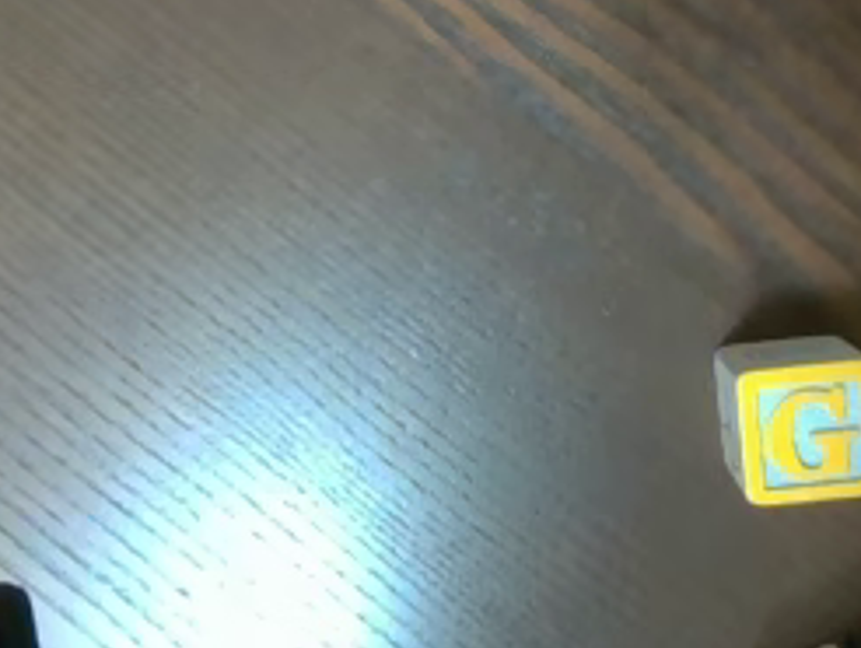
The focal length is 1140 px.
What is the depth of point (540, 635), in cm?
28.4
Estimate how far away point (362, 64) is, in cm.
27.4
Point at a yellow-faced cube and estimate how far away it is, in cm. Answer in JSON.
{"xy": [799, 390], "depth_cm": 24.4}
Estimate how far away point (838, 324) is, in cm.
27.1
